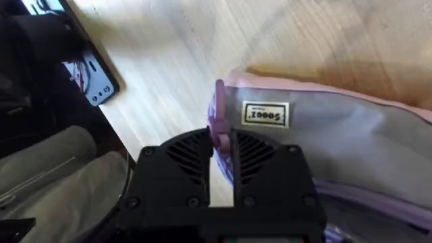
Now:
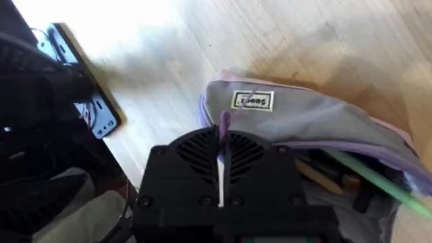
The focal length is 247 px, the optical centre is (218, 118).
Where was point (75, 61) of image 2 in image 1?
[61, 8]
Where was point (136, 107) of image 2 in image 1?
[137, 73]
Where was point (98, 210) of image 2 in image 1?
[100, 171]
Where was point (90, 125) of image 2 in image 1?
[83, 90]
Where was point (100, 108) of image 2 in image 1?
[94, 70]
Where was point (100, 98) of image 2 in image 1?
[93, 58]
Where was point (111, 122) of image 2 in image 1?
[107, 88]
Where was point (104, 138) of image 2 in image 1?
[101, 106]
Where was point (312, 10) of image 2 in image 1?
out of view
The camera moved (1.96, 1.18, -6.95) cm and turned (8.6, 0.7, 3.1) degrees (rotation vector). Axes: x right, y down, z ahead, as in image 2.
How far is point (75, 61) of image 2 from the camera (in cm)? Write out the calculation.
Same point in image 1: (61, 8)
Lens distortion: small
Corrected for the turn = (61, 8) rotated by (-8.6, -0.7, -3.1) degrees = (60, 57)
Shift in x = 60 - 75 = -15 px
Pixels from centre = 60 - 218 = -158 px
Depth = (focal length × move right - pixels from centre × move ahead) / shift = (247 × 1.96 - (-158) × (-6.95)) / (-15) = (484.12 - 1098.1) / (-15) = -613.98 / (-15) = 40.9 cm
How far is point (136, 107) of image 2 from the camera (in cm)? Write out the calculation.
Same point in image 1: (137, 73)
Lens distortion: small
Corrected for the turn = (137, 73) rotated by (-8.6, -0.7, -3.1) degrees = (134, 115)
Shift in y = 115 - 107 = 8 px, too small to triangulate
Depth by eye ≈ 39.2 cm
